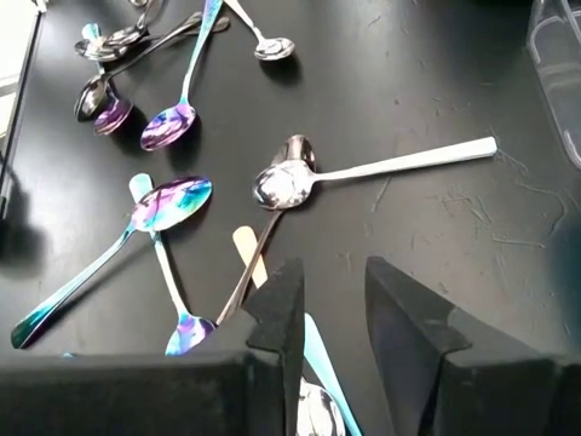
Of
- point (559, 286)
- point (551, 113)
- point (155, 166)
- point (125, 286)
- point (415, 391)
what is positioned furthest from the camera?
point (155, 166)

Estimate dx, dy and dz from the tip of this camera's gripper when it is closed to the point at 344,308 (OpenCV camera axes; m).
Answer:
(0.023, 0.040, 0.149)

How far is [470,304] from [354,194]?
10.7 centimetres

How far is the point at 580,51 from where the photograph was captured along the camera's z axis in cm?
28.2

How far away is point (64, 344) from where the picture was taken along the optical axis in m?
0.306

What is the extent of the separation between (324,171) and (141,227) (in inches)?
5.89

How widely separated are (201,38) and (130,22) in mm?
114

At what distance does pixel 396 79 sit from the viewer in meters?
0.318

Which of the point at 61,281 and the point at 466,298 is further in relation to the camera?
the point at 61,281

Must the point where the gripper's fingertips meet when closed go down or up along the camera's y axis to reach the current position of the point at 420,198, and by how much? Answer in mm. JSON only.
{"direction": "up", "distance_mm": 33}

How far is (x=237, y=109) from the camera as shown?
0.353 metres

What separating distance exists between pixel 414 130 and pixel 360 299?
0.134 m

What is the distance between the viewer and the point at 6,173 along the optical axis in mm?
408

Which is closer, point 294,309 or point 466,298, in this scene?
point 294,309

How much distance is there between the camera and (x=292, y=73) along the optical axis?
1.156ft

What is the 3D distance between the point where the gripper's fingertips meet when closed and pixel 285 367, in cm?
4.2

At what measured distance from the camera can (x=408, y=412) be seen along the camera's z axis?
0.074m

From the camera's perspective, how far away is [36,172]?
0.396 m

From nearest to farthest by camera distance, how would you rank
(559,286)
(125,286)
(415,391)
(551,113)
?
(415,391), (559,286), (551,113), (125,286)

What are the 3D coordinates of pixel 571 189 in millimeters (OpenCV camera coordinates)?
(180, -18, 247)

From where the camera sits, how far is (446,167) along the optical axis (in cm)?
27.6

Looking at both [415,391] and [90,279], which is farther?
[90,279]

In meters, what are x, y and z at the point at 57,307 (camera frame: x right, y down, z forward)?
(-0.190, 0.073, 0.321)

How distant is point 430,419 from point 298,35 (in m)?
0.367

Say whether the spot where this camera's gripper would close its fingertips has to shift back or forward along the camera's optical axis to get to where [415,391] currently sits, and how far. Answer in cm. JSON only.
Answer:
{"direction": "back", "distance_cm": 3.9}

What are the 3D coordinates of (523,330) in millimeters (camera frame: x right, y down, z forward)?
(135, 65, 224)

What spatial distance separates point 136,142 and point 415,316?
14.06 inches
